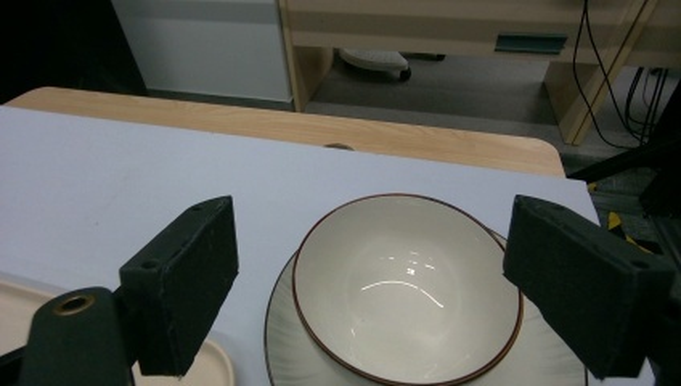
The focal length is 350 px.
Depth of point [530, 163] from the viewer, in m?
0.387

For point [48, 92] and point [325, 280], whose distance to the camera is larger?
point [48, 92]

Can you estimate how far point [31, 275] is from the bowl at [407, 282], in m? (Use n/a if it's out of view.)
0.292

